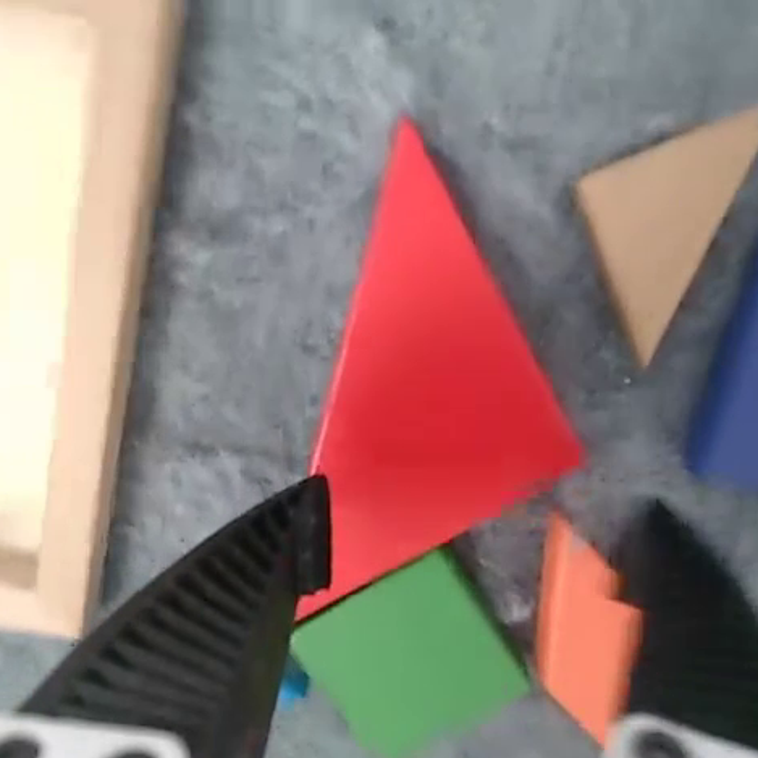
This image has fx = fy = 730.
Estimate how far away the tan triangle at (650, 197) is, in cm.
12.0
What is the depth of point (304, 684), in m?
0.150
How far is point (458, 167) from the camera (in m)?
0.126
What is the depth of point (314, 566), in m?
0.111
